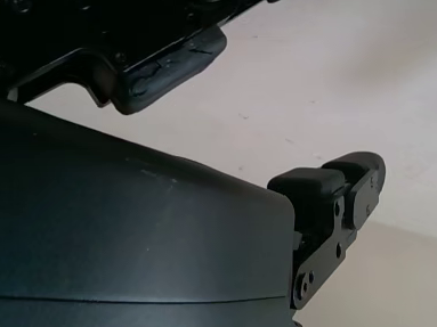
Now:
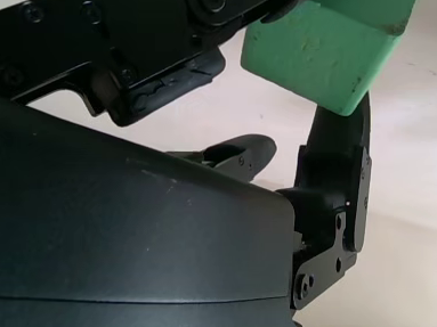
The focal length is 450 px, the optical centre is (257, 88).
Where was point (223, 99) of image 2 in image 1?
[279, 83]
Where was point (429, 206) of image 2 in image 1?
out of view
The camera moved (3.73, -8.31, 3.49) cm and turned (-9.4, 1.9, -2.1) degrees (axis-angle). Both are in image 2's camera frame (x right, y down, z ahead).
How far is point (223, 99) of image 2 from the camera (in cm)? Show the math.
Match in image 1: (279, 83)
Lens distortion: small
With the camera's turn undone = (279, 83) rotated by (9.4, -1.9, 2.1) degrees = (266, 9)
Shift in y = 9 − 99 = -90 px
Pixels from centre = 9 − 88 = -79 px
Depth = (focal length × move down − pixels from centre × move ahead) ÷ shift = (450 × (-8.31) − (-79) × 3.49) ÷ (-90) = (-3739.5 − (-275.71)) ÷ (-90) = -3463.79 ÷ (-90) = 38.5 cm
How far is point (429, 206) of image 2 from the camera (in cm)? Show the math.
Match in image 1: out of view, so can't triangulate
Depth ≈ 59.8 cm
